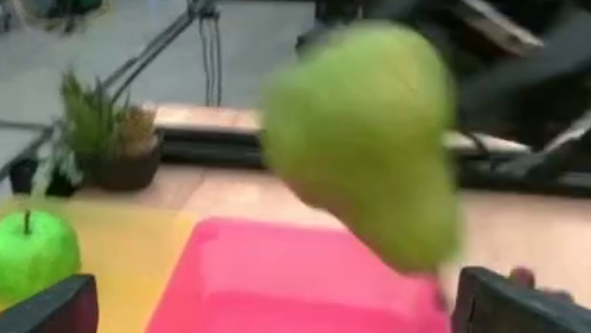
How far is the spot at (551, 31) from me, looking through this camera in cm?
Roughly 24.7 cm

How far is the spot at (551, 31) from the pear seen at (370, 142) in cm?
Roughly 15.8 cm

Roughly how far is the spot at (144, 12) from the spot at (397, 327) in the actual scene in cm?
Roughly 466.6 cm

What's the depth of the spot at (205, 281) in this frame in cm?
Roughly 44.5 cm

Let me know the depth of the pear seen at (370, 142). Measure in cm.
Roughly 12.8 cm

